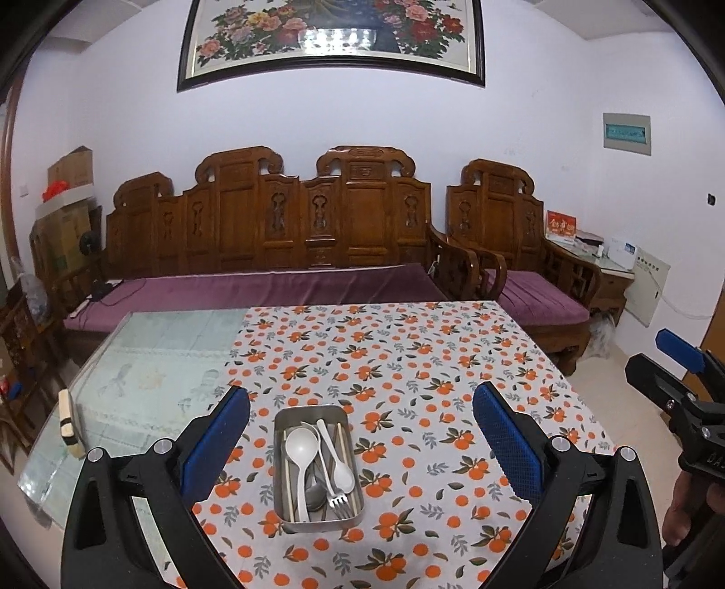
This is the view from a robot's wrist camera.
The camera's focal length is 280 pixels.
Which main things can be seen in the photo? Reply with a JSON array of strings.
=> ["gripper fingers", "metal tray", "white spoons", "fork", "table with patterned cloth", "carved wooden sofa", "wooden armchair", "framed floral picture", "cardboard box"]
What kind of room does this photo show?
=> It shows a living room with carved wooden furniture.
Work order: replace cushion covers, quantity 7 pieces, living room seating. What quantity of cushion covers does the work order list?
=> The work order lists 7 pieces.
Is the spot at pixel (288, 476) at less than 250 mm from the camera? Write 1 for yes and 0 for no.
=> 0
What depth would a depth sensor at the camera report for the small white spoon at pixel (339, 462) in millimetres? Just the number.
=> 400
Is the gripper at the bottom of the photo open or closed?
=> The gripper is open.
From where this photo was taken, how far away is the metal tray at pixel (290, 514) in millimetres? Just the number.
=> 312
